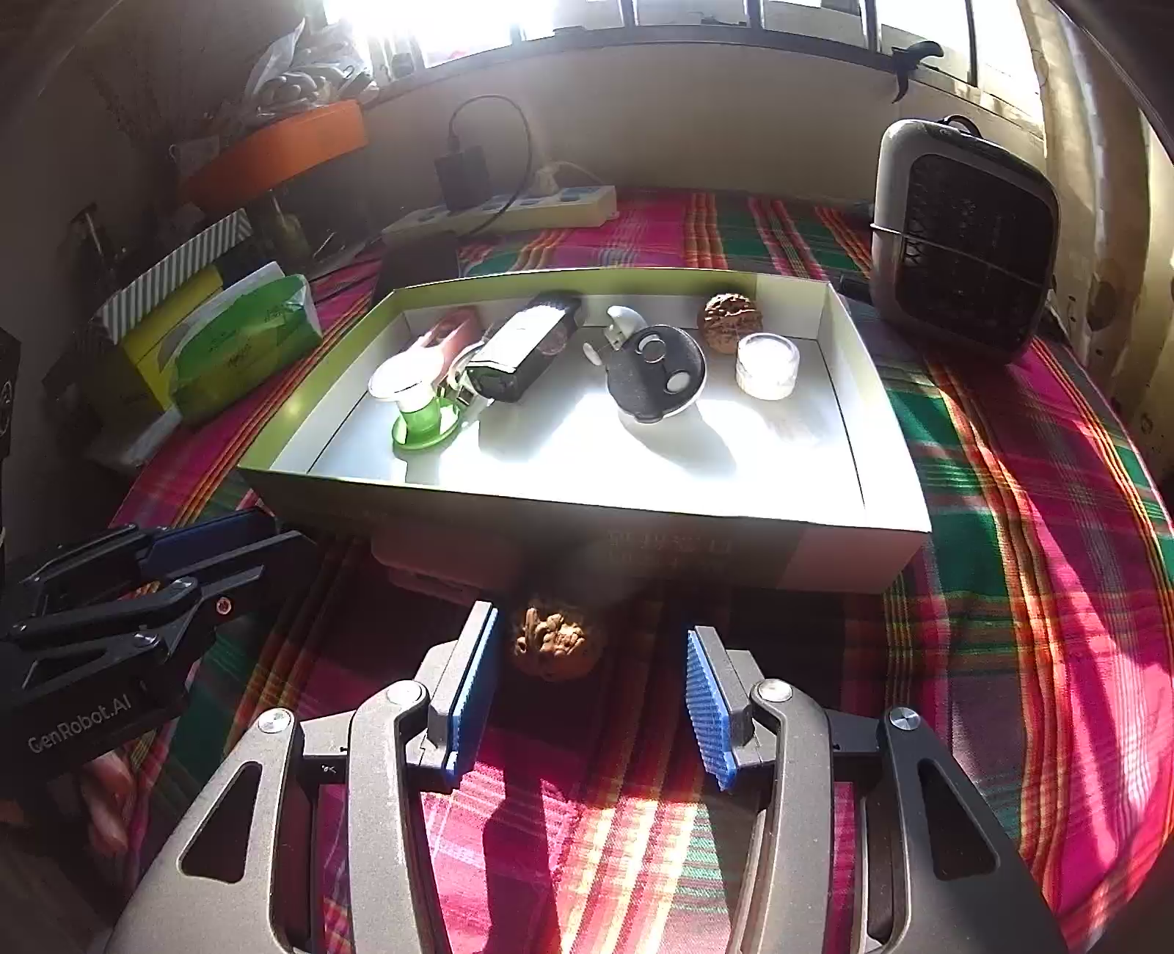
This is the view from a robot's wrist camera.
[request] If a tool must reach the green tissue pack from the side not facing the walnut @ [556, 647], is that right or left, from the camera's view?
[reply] Left.
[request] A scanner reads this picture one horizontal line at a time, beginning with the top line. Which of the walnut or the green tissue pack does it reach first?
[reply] The green tissue pack.
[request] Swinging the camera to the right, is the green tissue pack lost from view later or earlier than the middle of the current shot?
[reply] Earlier.
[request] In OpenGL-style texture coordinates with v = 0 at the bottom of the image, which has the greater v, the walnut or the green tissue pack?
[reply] The green tissue pack.
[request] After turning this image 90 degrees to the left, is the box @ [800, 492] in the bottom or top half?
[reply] Top.
